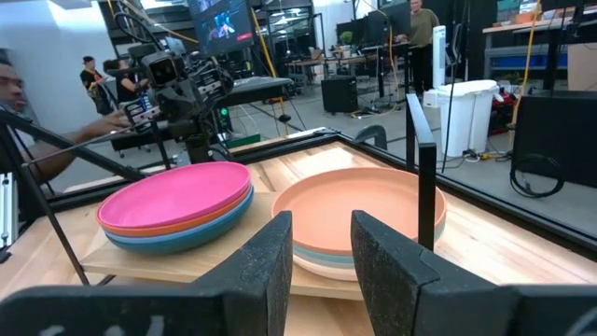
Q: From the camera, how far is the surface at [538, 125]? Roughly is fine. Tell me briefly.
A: Depth: 75in.
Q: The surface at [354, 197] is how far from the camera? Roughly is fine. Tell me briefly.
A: The surface at [354, 197] sits about 15in away.
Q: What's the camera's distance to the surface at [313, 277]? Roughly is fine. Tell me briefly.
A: Estimated at 11in.
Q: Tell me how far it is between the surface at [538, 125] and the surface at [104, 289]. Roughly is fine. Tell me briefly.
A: Best guess: 97in.
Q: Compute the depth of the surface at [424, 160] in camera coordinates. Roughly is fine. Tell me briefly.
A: 8in from the camera.
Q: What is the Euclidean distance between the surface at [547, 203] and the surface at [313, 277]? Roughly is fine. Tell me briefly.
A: approx 80in
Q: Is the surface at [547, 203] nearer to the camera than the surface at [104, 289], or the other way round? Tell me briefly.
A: Should be the surface at [104, 289].
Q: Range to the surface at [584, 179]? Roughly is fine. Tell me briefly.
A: Roughly 70in from the viewpoint.
